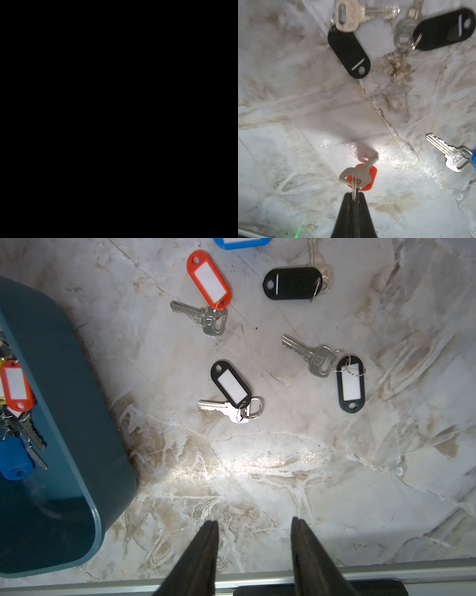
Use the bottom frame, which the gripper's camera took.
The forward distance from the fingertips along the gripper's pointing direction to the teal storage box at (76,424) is 79 mm.
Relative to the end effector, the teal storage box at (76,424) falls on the left.
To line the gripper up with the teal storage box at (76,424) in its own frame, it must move 10 mm up.
